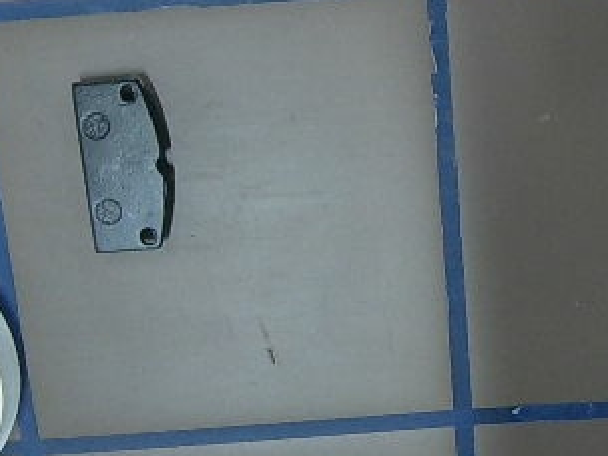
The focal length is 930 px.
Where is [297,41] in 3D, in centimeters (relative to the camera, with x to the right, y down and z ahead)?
(-0.3, -9.5, 47.6)

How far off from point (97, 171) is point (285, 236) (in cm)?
10.1

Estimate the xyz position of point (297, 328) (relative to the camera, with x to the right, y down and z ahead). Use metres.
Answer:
(-0.003, 0.054, 0.515)

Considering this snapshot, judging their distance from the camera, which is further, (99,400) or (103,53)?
(99,400)

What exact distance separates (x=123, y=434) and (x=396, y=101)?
240mm

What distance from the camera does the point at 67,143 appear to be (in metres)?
0.50

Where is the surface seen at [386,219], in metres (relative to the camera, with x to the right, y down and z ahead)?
(0.044, -0.004, 0.494)

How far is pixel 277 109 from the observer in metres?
0.49

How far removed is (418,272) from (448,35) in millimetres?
127

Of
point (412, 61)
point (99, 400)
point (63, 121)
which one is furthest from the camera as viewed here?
point (99, 400)

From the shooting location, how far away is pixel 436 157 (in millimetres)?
482

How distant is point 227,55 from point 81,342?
0.581ft

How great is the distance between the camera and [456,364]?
0.51 m

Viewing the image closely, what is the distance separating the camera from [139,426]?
54.1 cm

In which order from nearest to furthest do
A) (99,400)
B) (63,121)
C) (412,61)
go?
(412,61) → (63,121) → (99,400)

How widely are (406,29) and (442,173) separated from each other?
0.08 m

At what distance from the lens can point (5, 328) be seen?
52.8cm

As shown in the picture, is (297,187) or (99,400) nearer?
(297,187)

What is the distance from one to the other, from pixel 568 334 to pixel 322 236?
0.475 ft

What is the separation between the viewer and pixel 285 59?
0.48 metres

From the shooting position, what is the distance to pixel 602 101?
46.4cm

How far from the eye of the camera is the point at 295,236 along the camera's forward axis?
50.2 cm

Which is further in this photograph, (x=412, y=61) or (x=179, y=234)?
(x=179, y=234)
